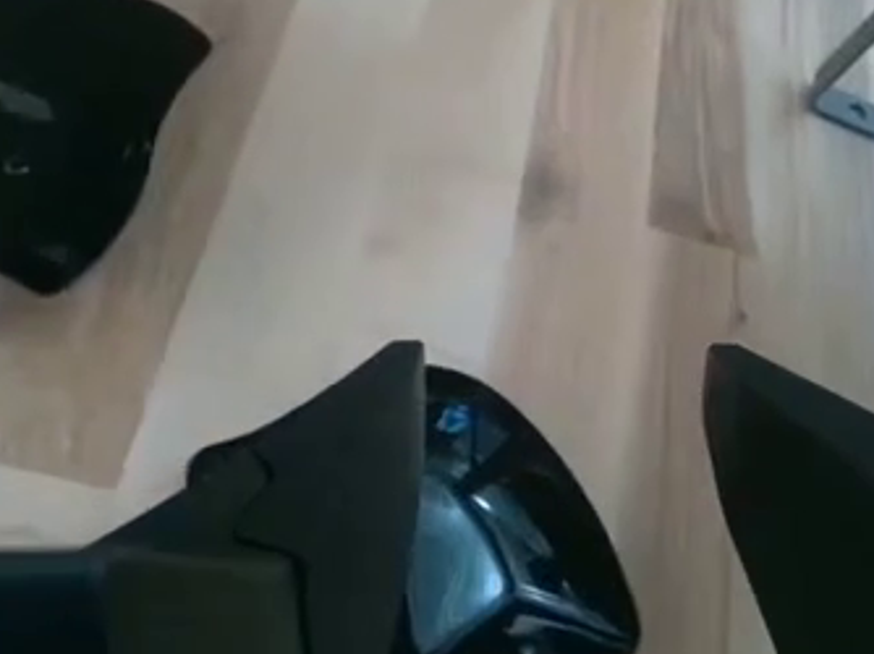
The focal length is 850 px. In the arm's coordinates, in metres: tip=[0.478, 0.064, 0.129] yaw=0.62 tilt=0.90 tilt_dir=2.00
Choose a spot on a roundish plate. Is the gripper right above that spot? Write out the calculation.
Roundish plate: pixel (511, 540)
Spot straight below the gripper: (411, 546)
Gap right in the picture ≈ 0.020 m
Gap up in the picture ≈ -0.002 m
Picture right, in the arm's axes = (cos(yaw), sin(yaw)) = (cos(0.62), sin(0.62)) = (0.814, 0.581)
Picture up, in the arm's axes = (-sin(yaw), cos(yaw)) = (-0.581, 0.814)
Move = gap right · picture right + gap up · picture up = 0.020 · (0.814, 0.581) + (-0.002) · (-0.581, 0.814) = (0.017, 0.010) m
Goal = tip + move = (0.478, 0.064) + (0.017, 0.010) = (0.495, 0.074) m
Distance to move = √(0.017² + 0.010²) = 0.01972 m
Lined up (within 0.02 m)? 0.01972 < 0.02, so yes
